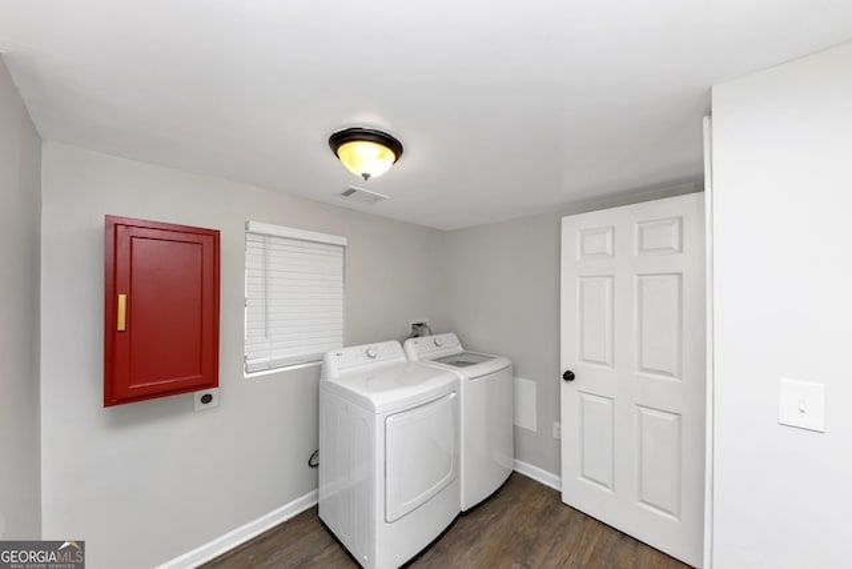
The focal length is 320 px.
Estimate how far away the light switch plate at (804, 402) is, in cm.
92.5
